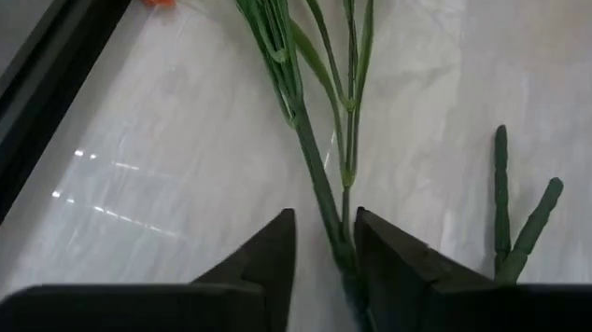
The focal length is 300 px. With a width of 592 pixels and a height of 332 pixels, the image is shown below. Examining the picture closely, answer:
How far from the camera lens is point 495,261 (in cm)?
10.6

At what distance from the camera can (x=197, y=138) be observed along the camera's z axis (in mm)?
135

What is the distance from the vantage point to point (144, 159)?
0.438 ft

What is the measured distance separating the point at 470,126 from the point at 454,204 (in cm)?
3.6

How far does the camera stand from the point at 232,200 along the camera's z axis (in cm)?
12.4

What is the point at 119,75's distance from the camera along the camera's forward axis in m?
0.15

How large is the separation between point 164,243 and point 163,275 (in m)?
0.01

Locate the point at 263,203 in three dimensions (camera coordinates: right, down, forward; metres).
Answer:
(-0.013, 0.015, 0.123)

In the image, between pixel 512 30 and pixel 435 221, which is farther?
pixel 512 30

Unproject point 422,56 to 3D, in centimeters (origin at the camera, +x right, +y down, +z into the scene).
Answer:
(6.0, -5.2, 14.2)

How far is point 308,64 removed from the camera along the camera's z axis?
0.444 ft

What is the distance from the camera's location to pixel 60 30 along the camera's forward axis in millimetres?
147

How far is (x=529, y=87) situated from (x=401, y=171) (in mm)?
73

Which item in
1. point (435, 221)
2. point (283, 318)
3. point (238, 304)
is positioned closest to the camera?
point (238, 304)

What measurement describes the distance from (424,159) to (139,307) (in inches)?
4.57

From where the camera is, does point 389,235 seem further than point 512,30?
No

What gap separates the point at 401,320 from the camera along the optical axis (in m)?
0.07

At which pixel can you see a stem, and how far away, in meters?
[342, 242], 0.114 meters
